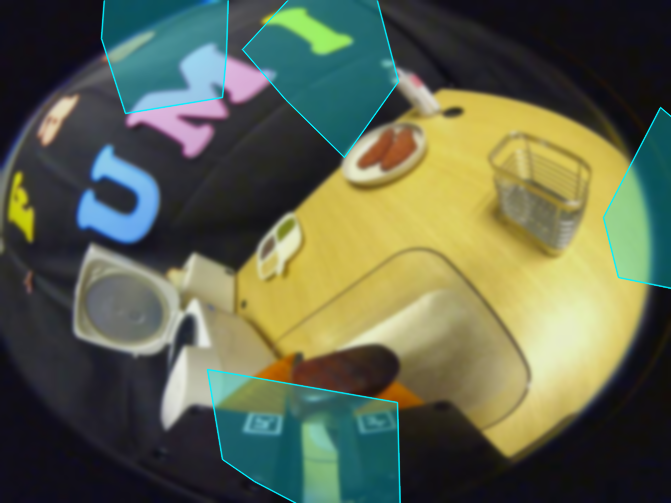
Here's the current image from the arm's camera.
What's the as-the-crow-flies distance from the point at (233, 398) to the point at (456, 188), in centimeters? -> 35.0 cm.
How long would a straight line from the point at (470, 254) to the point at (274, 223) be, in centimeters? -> 58.2 cm.
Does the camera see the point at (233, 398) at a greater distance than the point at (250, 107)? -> Nope.
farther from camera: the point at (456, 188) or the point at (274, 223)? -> The point at (274, 223).
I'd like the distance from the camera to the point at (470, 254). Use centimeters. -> 22.5 cm.
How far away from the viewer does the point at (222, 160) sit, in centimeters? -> 50.6 cm.
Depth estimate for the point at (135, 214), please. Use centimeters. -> 46.4 cm.
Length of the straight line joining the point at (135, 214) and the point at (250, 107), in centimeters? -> 48.8 cm.
